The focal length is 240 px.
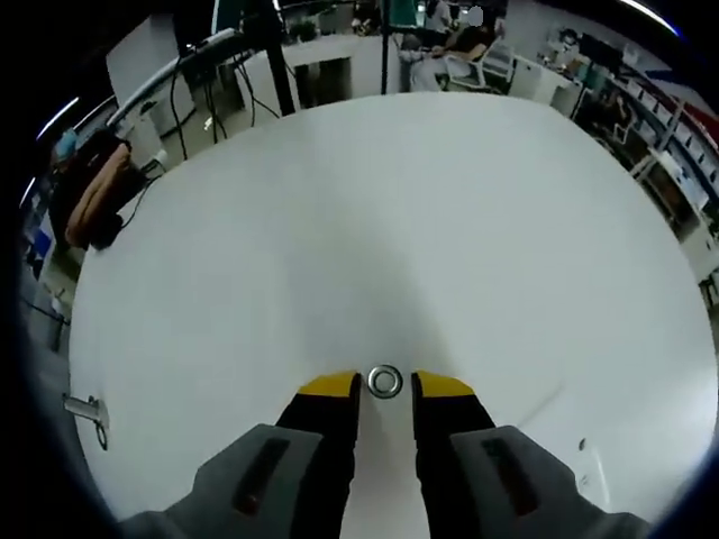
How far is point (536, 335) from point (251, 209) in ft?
0.866

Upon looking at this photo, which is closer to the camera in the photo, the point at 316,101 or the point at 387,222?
the point at 387,222

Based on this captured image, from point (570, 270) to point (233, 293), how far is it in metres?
0.285

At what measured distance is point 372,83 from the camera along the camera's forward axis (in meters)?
1.366

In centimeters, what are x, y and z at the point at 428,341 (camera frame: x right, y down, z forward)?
(3.3, 4.5, 13.9)

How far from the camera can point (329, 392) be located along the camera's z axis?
0.084 meters

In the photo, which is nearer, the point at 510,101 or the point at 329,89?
the point at 510,101

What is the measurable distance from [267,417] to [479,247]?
7.57 inches

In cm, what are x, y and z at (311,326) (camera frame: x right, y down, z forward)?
(-4.0, 3.7, 14.6)

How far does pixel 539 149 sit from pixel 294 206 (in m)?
0.355

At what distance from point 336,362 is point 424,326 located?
5.9cm

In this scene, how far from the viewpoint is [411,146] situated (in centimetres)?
24.7

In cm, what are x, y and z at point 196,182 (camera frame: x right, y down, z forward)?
(-24.0, -11.6, 23.7)

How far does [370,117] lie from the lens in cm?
29.1

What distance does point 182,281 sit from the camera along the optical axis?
16.3 cm

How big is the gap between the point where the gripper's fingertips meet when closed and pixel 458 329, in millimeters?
48

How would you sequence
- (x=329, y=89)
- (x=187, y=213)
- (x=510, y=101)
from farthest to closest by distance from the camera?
(x=329, y=89), (x=510, y=101), (x=187, y=213)

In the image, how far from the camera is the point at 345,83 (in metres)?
1.433

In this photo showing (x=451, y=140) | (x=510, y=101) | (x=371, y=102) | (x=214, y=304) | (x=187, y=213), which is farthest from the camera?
(x=510, y=101)

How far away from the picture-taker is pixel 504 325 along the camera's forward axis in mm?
142

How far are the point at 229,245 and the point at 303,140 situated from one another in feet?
0.548

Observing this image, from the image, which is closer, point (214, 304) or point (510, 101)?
point (214, 304)

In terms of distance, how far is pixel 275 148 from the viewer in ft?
0.842

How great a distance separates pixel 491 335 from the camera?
140mm

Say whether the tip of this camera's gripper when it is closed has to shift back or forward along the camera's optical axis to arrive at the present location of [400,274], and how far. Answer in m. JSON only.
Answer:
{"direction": "forward", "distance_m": 0.036}

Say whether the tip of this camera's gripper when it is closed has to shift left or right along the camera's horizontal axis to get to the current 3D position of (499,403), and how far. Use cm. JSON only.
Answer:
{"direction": "right", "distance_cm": 6.6}

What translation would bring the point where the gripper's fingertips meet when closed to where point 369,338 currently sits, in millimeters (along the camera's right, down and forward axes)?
(-15, -13, 14)
